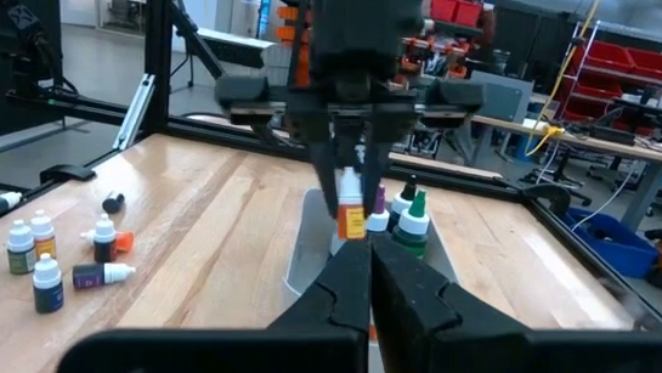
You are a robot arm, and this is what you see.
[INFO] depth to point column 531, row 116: 2356mm
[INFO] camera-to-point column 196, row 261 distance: 407mm
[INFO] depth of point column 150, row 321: 323mm
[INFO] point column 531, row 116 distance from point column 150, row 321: 2500mm
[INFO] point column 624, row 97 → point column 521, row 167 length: 1122mm
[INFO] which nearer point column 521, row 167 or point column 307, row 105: point column 307, row 105
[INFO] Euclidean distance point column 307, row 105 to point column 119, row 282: 245mm
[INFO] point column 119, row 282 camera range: 357mm
